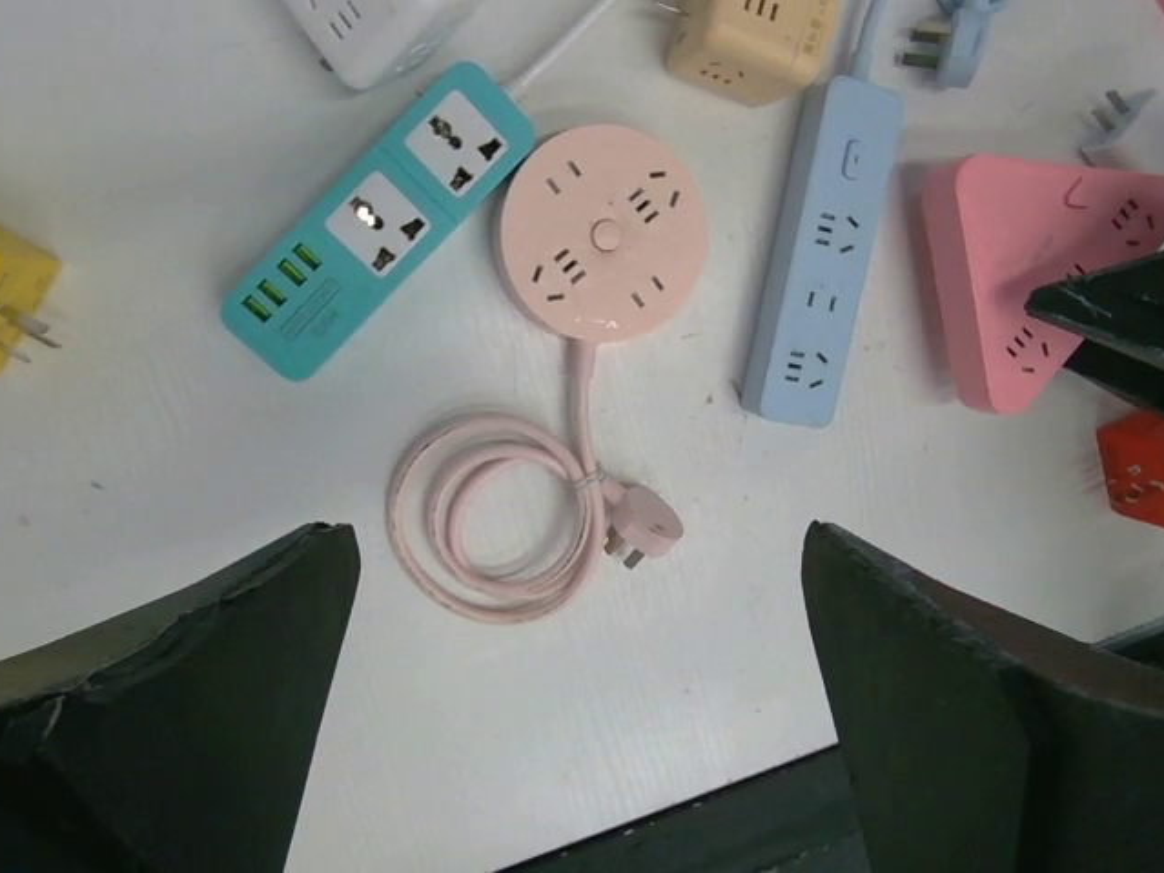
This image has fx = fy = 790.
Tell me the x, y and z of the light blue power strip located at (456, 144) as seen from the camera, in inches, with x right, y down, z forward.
[-2.2, -5.2, 13.6]
